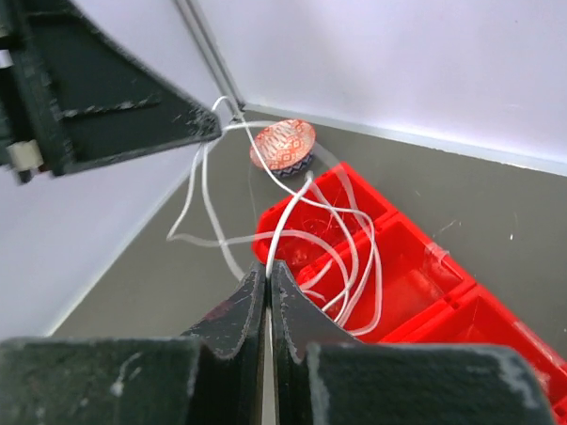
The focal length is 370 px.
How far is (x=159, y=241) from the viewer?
662 millimetres

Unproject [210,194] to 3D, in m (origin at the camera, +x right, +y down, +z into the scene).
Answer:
(-0.138, -0.034, 0.694)

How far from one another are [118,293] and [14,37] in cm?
55.7

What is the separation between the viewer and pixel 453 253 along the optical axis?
0.480 meters

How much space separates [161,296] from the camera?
1.916 feet

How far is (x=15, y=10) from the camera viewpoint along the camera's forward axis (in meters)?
0.132

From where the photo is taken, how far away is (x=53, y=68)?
0.495ft

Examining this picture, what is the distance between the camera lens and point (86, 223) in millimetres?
683

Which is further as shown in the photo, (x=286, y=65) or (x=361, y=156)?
(x=286, y=65)

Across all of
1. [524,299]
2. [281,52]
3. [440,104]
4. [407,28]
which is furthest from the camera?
[281,52]

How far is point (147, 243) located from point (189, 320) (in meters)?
0.194

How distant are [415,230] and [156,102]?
1.099 feet

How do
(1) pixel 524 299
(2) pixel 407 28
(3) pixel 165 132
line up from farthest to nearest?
(2) pixel 407 28 > (1) pixel 524 299 > (3) pixel 165 132

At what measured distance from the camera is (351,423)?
0.029 m

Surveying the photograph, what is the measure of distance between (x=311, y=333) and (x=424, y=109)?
592mm

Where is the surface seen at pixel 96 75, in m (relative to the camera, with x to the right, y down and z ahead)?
(-0.083, -0.060, 0.161)

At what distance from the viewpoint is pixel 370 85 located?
0.618 meters

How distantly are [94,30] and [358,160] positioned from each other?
20.35 inches

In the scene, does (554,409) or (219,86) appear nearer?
(554,409)

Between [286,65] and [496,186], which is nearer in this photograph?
[496,186]

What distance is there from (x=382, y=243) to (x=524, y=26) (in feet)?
0.976

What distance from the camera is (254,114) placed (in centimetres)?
81.2

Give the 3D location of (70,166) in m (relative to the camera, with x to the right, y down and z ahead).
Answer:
(-0.087, -0.019, 0.148)
